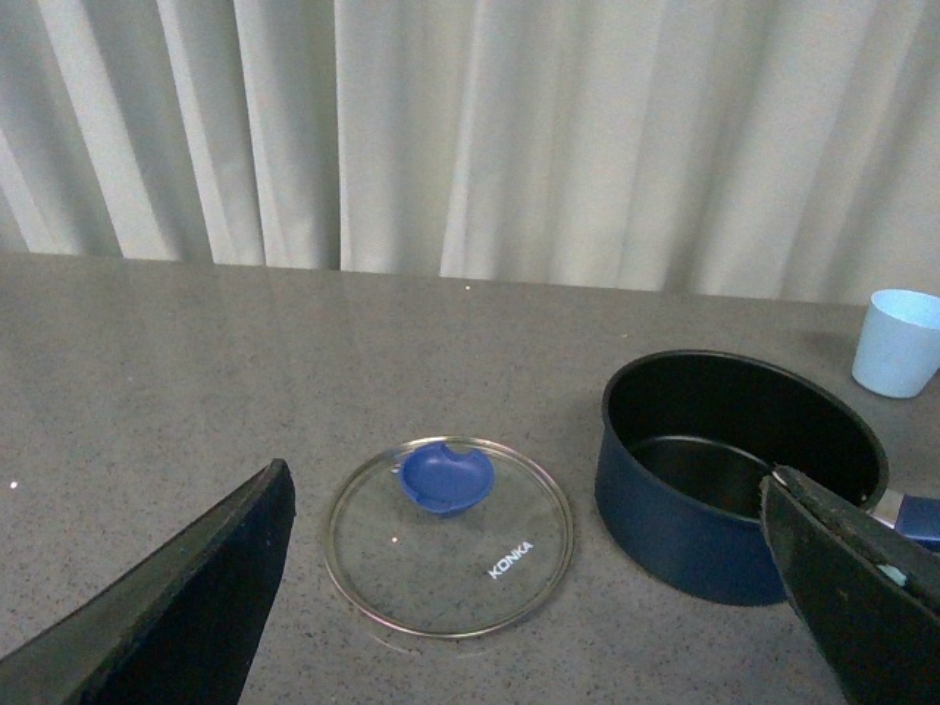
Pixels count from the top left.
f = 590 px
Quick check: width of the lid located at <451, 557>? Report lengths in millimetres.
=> About 165 mm.
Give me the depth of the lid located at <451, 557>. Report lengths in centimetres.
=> About 38.1 cm.
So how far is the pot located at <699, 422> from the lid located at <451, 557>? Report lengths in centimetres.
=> About 23.2 cm.
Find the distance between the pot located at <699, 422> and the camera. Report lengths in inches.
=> About 18.6 in.
